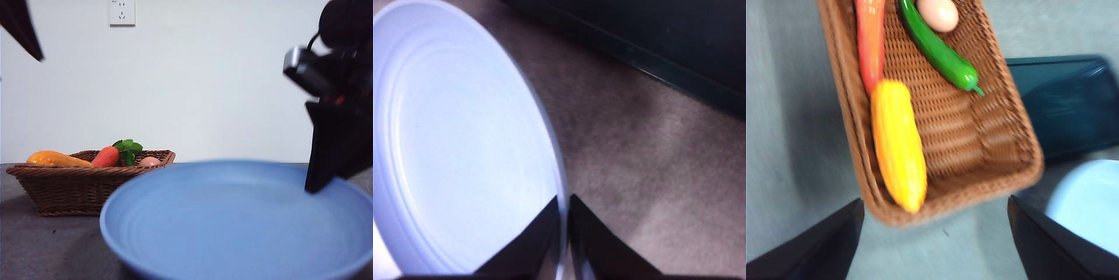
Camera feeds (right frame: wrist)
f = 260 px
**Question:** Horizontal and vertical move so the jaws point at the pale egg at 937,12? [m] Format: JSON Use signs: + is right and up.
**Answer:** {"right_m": 0.000, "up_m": 0.105}

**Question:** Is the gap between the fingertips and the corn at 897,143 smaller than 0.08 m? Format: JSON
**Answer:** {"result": false}

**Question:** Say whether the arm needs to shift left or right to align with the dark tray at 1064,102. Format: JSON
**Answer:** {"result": "right"}

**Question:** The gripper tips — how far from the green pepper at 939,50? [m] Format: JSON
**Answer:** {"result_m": 0.254}

